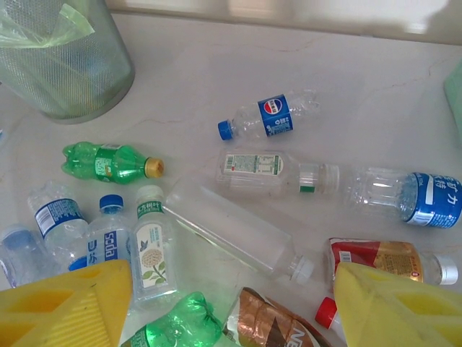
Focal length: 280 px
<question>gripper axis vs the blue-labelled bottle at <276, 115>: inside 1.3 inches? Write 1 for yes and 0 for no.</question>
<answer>0</answer>
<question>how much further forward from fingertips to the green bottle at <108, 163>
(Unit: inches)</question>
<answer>I'd say 12.0 inches.</answer>
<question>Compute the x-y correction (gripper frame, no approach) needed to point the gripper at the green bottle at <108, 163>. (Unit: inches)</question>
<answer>To center the green bottle at <108, 163> on the tool axis, the gripper moves 7.1 inches left and 3.9 inches down.</answer>
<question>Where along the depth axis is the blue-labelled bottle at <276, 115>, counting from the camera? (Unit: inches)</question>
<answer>The blue-labelled bottle at <276, 115> sits about 16.4 inches away.</answer>
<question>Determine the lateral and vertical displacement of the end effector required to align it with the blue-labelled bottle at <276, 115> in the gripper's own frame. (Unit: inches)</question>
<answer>The sideways and vertical offset from the gripper's axis to the blue-labelled bottle at <276, 115> is 2.5 inches right and 1.5 inches down.</answer>
